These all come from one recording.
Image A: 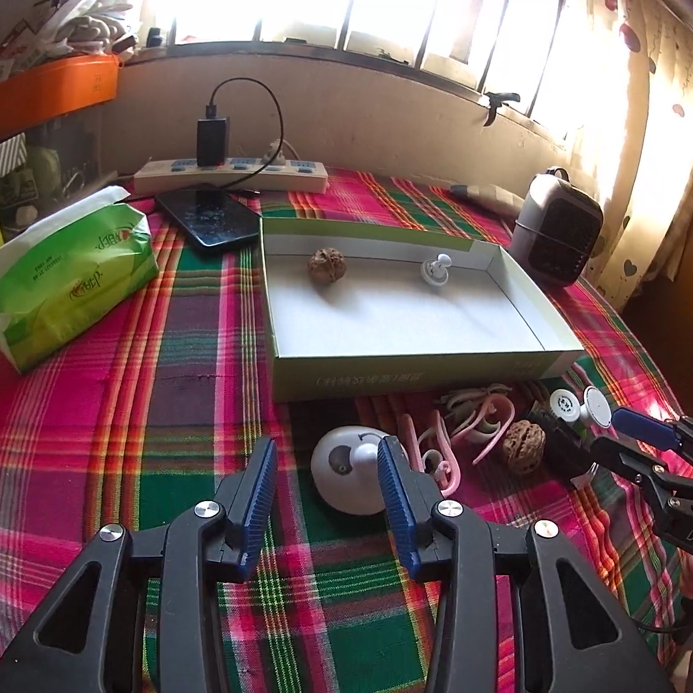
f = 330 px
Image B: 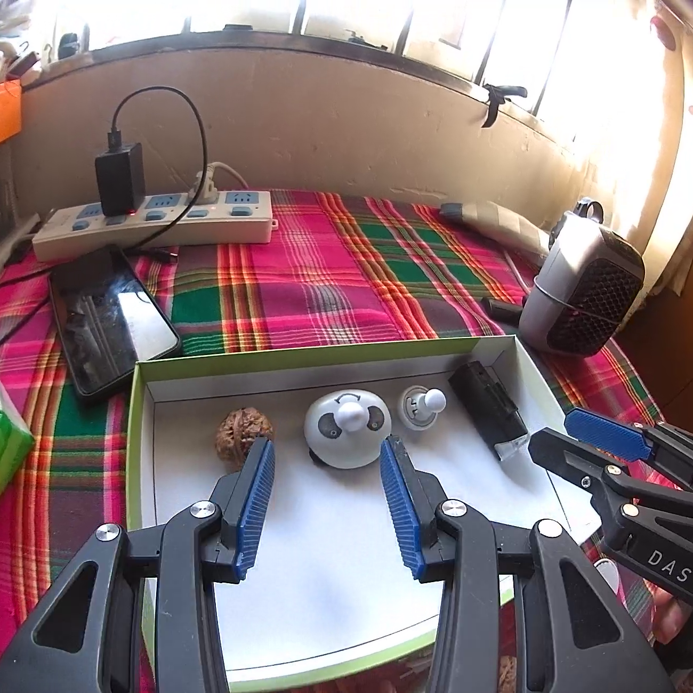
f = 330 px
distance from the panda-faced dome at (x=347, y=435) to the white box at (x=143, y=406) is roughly 102 mm
